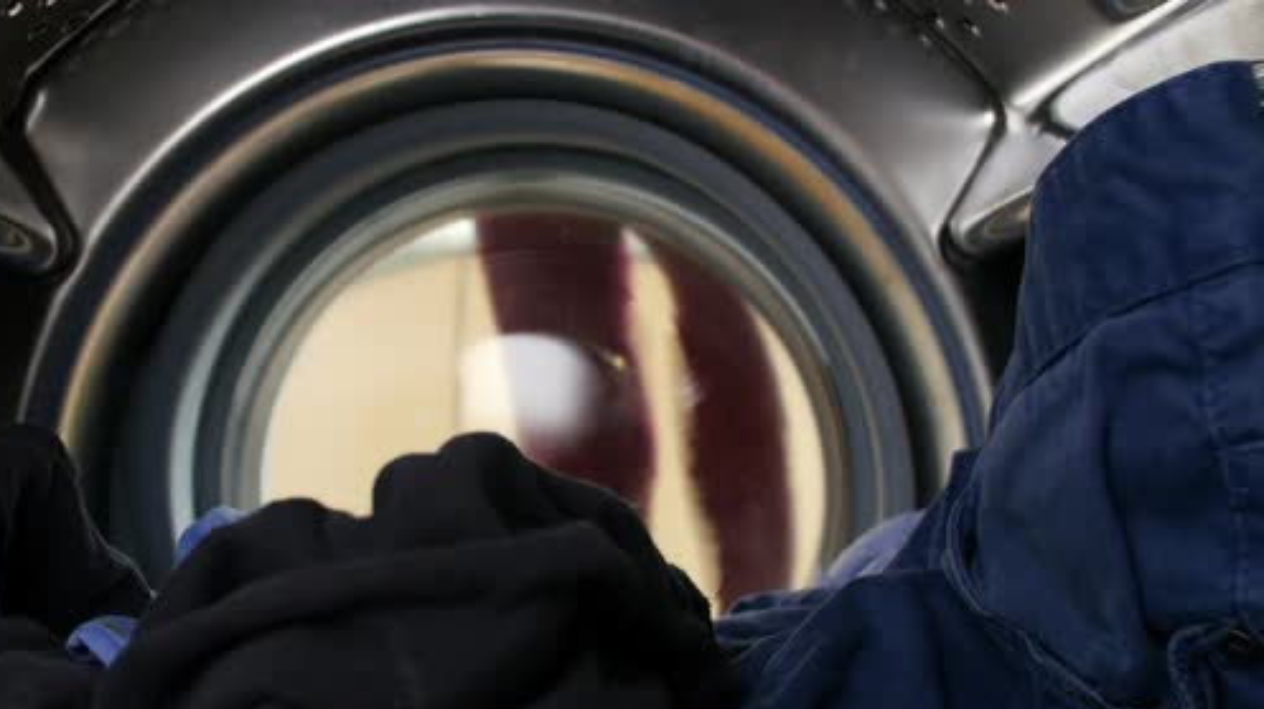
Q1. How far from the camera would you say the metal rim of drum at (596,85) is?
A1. 783 mm.

